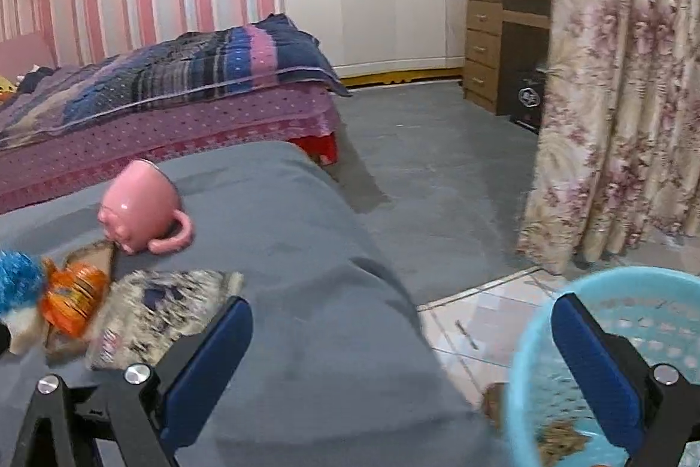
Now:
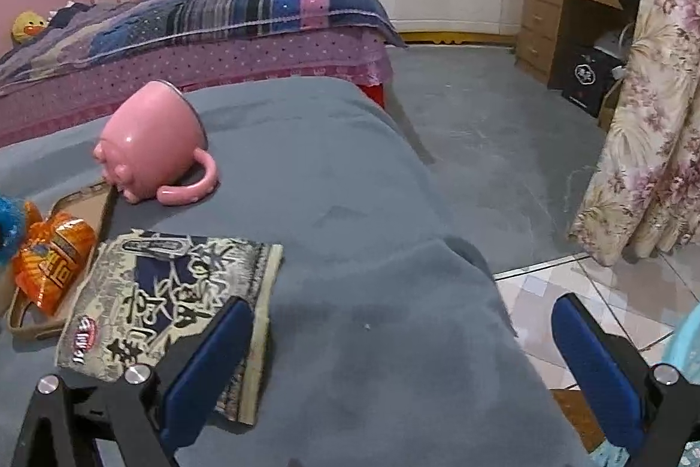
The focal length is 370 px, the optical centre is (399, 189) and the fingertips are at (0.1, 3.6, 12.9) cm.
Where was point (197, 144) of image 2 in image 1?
[174, 206]
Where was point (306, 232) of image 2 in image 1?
[258, 262]
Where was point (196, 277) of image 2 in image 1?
[186, 296]
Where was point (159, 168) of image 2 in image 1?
[148, 227]
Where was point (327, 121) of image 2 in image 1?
[272, 180]
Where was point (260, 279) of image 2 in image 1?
[227, 295]
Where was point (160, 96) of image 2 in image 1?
[144, 173]
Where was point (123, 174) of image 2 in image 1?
[122, 233]
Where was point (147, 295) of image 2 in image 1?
[152, 311]
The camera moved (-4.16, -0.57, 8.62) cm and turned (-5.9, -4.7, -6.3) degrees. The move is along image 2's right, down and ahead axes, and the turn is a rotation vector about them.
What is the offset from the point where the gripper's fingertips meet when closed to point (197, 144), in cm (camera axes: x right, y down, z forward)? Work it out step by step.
In image 1: (174, 206)
Lens distortion: too large to triangulate
Depth ≈ 24.4 cm
Right of the camera ≈ -15.1 cm
Down from the camera ≈ -3.3 cm
Offset = (right, down, depth) - fingertips = (-15.1, -3.3, 24.4) - (0.1, 3.6, 12.9) = (-15.2, -6.9, 11.5) cm
Would closing now pinch that exact spot? no
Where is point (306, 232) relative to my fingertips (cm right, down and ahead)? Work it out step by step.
In image 1: (258, 262)
Lens distortion: too large to triangulate
Depth ≈ 20.6 cm
Right of the camera ≈ -5.3 cm
Down from the camera ≈ 2.5 cm
Offset = (right, down, depth) - fingertips = (-5.3, 2.5, 20.6) - (0.1, 3.6, 12.9) = (-5.4, -1.1, 7.7) cm
Would closing now pinch that exact spot? no
